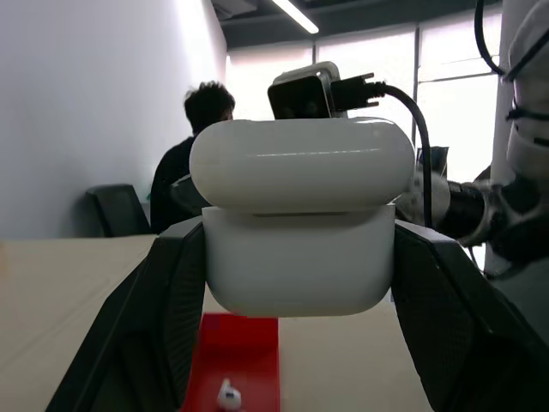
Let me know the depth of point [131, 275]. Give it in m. about 0.069 m
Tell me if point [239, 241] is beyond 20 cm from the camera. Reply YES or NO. NO
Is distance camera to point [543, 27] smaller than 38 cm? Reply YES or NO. YES
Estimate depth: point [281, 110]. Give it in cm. about 23.3 cm
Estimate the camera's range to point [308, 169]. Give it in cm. about 7.5 cm
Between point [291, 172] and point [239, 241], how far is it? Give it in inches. about 0.9 in
